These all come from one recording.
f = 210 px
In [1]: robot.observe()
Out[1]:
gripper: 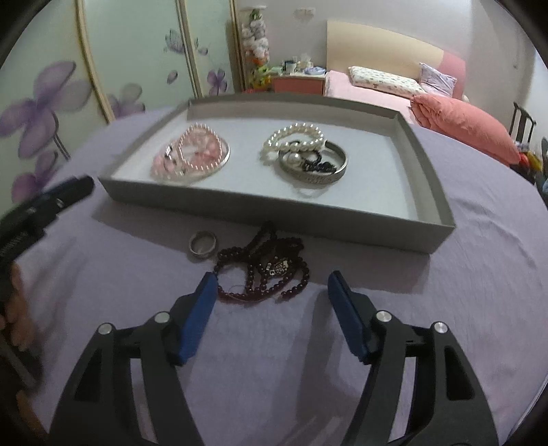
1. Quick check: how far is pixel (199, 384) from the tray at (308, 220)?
about 12.2 centimetres
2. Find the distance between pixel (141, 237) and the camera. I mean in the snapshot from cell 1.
about 15.6 centimetres
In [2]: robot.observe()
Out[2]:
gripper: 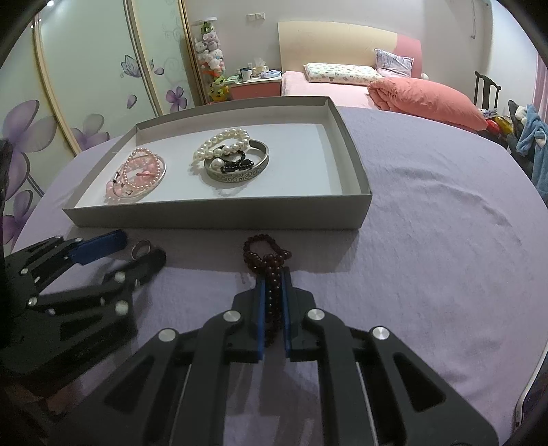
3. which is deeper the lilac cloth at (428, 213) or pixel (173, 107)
pixel (173, 107)
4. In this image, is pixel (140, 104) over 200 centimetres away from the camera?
no
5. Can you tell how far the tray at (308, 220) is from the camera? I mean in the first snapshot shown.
about 13.2 centimetres
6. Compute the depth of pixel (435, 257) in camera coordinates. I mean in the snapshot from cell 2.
about 12.4 centimetres
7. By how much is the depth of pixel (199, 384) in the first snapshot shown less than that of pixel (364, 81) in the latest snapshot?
120.1 centimetres
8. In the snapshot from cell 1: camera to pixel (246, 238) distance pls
about 15.0 centimetres
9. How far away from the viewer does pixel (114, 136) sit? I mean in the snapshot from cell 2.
about 87.7 centimetres
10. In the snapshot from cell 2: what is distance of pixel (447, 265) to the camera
about 11.7 centimetres
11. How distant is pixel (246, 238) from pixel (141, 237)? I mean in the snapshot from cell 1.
about 9.4 centimetres
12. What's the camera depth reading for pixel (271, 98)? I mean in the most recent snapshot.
about 26.1 centimetres
